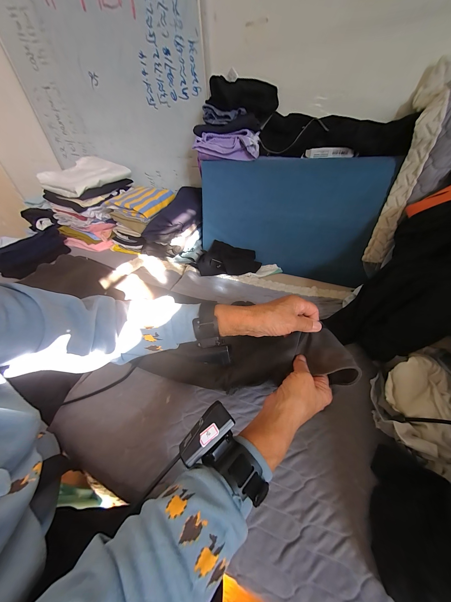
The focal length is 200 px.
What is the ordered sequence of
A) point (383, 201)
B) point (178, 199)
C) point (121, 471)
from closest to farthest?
point (121, 471) → point (383, 201) → point (178, 199)

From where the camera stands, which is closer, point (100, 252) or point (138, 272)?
point (138, 272)

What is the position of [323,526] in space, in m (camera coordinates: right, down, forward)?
(0.129, 0.296, 0.265)

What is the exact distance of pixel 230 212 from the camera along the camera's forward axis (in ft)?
2.312

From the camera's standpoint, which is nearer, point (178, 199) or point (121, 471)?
point (121, 471)

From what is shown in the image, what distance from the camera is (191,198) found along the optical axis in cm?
82.5

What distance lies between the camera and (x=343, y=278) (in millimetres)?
659

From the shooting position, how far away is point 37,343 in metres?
0.216

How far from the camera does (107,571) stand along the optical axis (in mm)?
158

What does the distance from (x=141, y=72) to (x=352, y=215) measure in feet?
2.919

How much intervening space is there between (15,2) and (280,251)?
1350 millimetres

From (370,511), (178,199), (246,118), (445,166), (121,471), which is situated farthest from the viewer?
(178,199)

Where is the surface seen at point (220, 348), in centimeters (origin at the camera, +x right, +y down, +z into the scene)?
(-0.7, 7.4, 31.5)

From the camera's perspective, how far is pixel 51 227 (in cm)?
95.3

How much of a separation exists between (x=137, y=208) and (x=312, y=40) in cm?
69.2

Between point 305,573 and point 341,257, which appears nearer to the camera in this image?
point 305,573

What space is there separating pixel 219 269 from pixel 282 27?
2.027ft

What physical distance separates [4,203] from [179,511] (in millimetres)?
2047

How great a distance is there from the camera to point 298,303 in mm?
308

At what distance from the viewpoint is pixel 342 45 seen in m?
0.499

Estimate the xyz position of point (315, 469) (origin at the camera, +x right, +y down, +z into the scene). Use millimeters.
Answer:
(138, 256, 308)

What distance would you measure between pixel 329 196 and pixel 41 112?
1.384 meters

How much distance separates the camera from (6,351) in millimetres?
205
